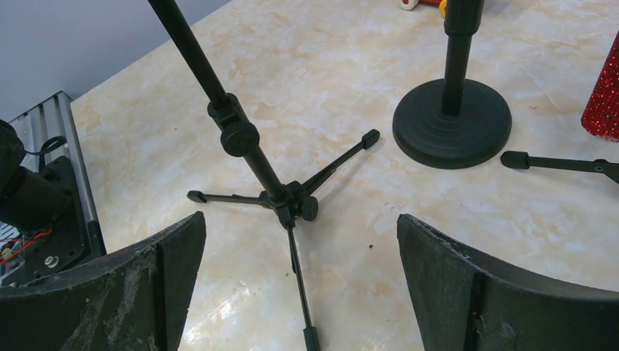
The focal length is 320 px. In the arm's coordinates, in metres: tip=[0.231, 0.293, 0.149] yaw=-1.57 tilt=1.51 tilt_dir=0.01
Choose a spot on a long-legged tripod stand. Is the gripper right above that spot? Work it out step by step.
Long-legged tripod stand: pixel (289, 199)
Going straight down, the gripper lands at: (346, 301)
Offset right in the image ≈ -0.036 m
Offset up in the image ≈ 0.074 m
Image right, in the arm's axes = (cos(yaw), sin(yaw)) = (cos(-1.57), sin(-1.57)) = (0.001, -1.000)
Image up, in the arm's axes = (-sin(yaw), cos(yaw)) = (1.000, 0.001)
Move = offset right · image right + offset up · image up = -0.036 · (0.001, -1.000) + 0.074 · (1.000, 0.001) = (0.074, 0.036) m
Goal = tip + move = (0.231, 0.293) + (0.074, 0.036) = (0.305, 0.329) m
Length of the move = √(0.074² + 0.036²) = 0.082 m
Lined up (within 0.02 m)? 0.082 ≥ 0.02, so no
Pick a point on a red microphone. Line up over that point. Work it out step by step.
Red microphone: pixel (600, 116)
Going straight down, the gripper lands at: (346, 301)
Offset right in the image ≈ 0.187 m
Offset up in the image ≈ 0.081 m
Image right, in the arm's axes = (cos(yaw), sin(yaw)) = (cos(-1.57), sin(-1.57)) = (0.001, -1.000)
Image up, in the arm's axes = (-sin(yaw), cos(yaw)) = (1.000, 0.001)
Move = offset right · image right + offset up · image up = 0.187 · (0.001, -1.000) + 0.081 · (1.000, 0.001) = (0.081, -0.187) m
Goal = tip + move = (0.231, 0.293) + (0.081, -0.187) = (0.312, 0.106) m
Length of the move = √(0.081² + (-0.187)²) = 0.204 m
Lined up already (within 0.02 m)? 0.204 ≥ 0.02, so no
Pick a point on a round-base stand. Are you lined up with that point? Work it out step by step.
Round-base stand: pixel (447, 142)
Going straight down, the gripper lands at: (346, 301)
Offset right in the image ≈ 0.108 m
Offset up in the image ≈ 0.129 m
Image right, in the arm's axes = (cos(yaw), sin(yaw)) = (cos(-1.57), sin(-1.57)) = (0.001, -1.000)
Image up, in the arm's axes = (-sin(yaw), cos(yaw)) = (1.000, 0.001)
Move = offset right · image right + offset up · image up = 0.108 · (0.001, -1.000) + 0.129 · (1.000, 0.001) = (0.129, -0.108) m
Goal = tip + move = (0.231, 0.293) + (0.129, -0.108) = (0.360, 0.185) m
Length of the move = √(0.129² + (-0.108)²) = 0.168 m
Lined up (within 0.02 m)? 0.168 ≥ 0.02, so no
